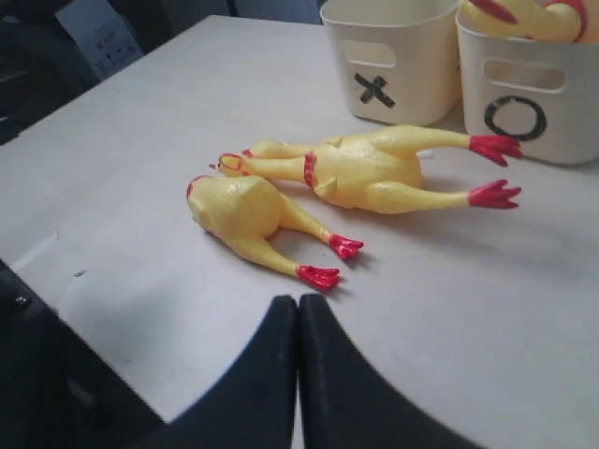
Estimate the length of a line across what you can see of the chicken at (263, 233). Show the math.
Physical size: about 8.4 cm
Edges: (246, 259), (287, 197)
Size in pixels = sqrt((287 - 246)^2 + (259 - 197)^2) = 74 px
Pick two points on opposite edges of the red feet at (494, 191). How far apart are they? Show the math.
Physical size: about 2.3 cm
Edges: (494, 181), (494, 208)
Size in pixels = 208 - 181 = 27 px
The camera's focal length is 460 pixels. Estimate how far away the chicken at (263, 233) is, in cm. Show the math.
Depth = focal length * physical size / size in pixels = 460 * 8.4 / 74 = 52.2 cm
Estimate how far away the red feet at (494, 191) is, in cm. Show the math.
Depth = focal length * physical size / size in pixels = 460 * 2.3 / 27 = 39.2 cm
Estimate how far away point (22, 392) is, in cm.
45.8
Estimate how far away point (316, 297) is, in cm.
11.0
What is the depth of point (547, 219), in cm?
46.1
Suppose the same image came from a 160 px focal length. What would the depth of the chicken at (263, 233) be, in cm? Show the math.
Depth = focal length * physical size / size in pixels = 160 * 8.4 / 74 = 18.2 cm
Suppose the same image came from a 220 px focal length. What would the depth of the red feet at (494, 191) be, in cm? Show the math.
Depth = focal length * physical size / size in pixels = 220 * 2.3 / 27 = 18.7 cm
